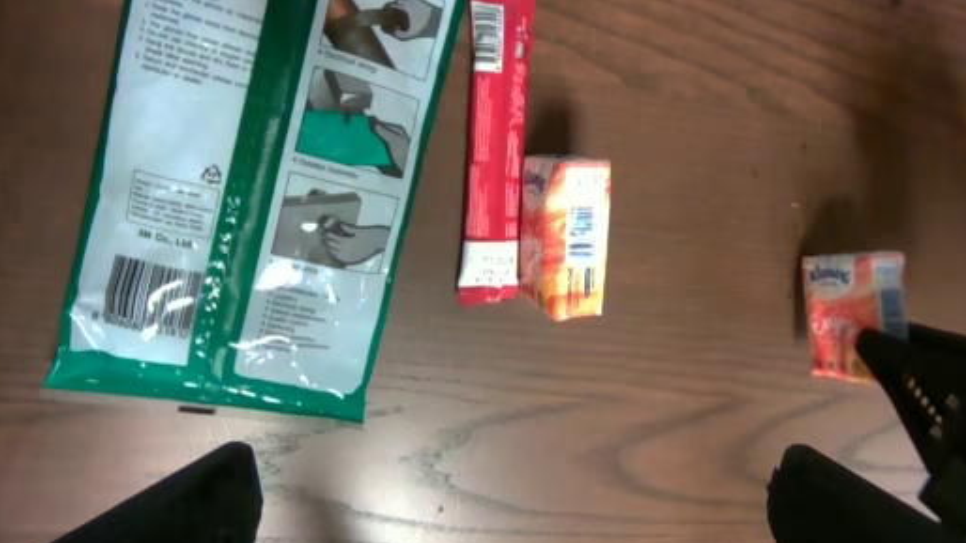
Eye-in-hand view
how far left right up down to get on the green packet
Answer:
Left: 4.3 inches / up: 0.0 inches.
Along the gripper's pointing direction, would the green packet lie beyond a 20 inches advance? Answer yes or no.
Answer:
No.
